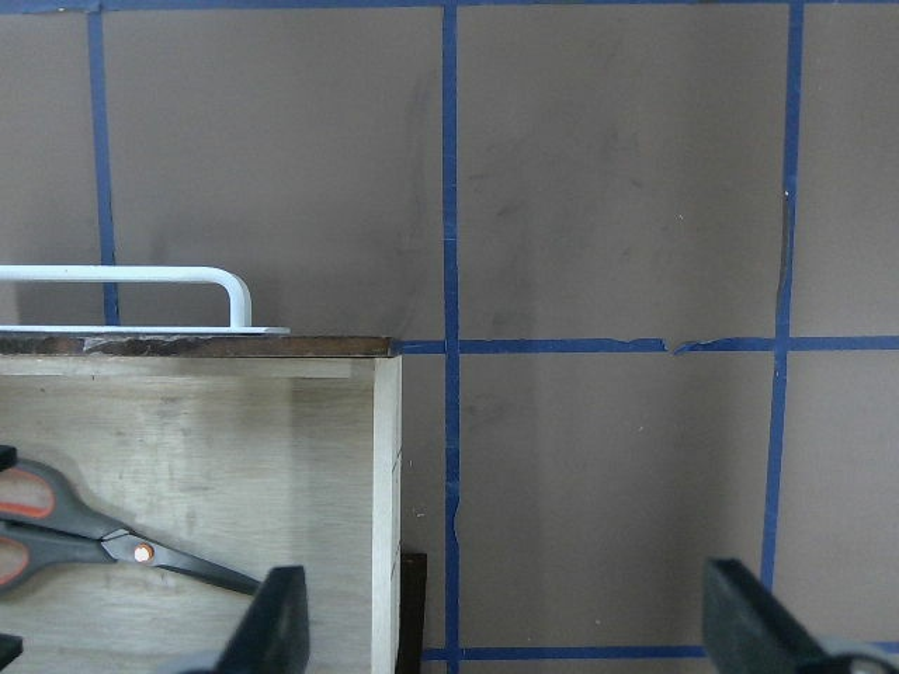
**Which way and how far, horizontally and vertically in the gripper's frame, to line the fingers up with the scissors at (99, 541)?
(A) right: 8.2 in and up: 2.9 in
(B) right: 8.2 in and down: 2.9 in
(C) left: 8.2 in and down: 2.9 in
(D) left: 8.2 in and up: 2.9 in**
(C)

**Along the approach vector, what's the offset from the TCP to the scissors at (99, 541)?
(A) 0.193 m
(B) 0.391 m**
(A)

